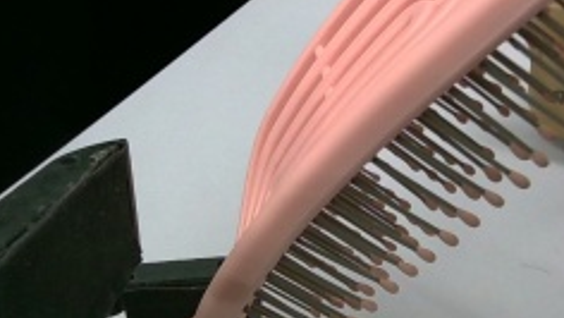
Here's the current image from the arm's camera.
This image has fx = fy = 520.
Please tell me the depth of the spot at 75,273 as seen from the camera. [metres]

0.078m

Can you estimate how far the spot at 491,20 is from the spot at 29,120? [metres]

1.208m

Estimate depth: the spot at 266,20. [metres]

0.524m

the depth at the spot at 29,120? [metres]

1.138m

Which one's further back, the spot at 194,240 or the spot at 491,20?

the spot at 194,240

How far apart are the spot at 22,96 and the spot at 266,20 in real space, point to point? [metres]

0.782m

